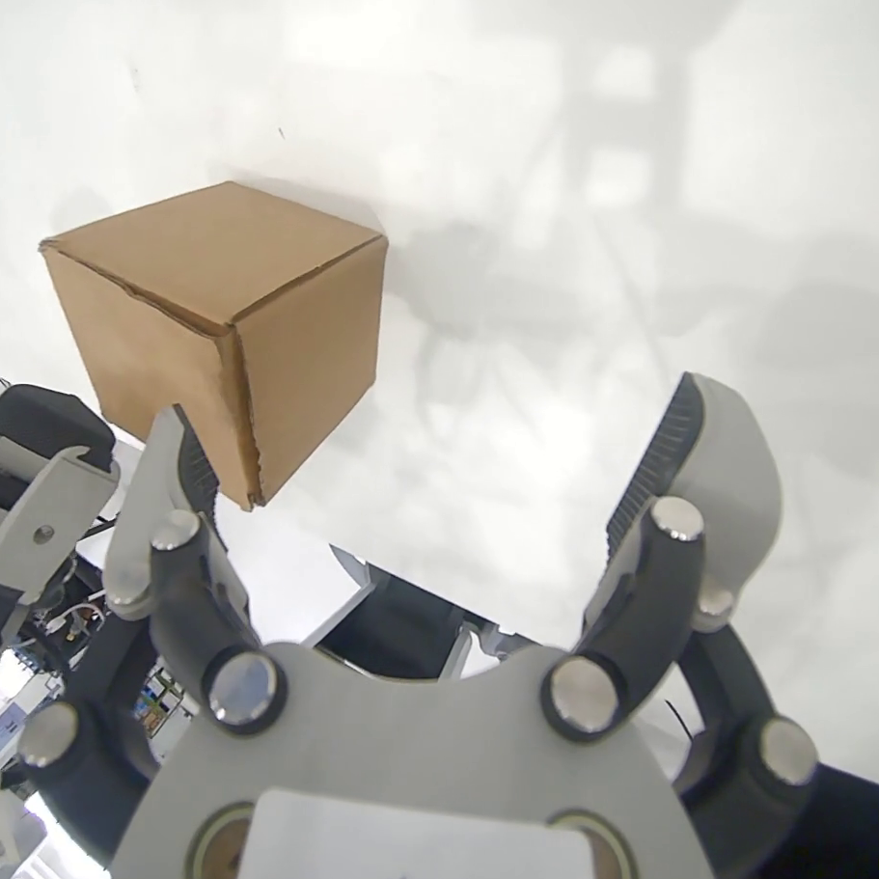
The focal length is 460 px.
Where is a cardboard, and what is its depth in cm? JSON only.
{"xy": [231, 302], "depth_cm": 11.9}
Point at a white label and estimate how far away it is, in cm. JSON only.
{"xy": [312, 850], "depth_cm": 4.2}
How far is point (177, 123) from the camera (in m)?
0.182
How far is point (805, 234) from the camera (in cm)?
11.5
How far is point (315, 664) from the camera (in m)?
0.059
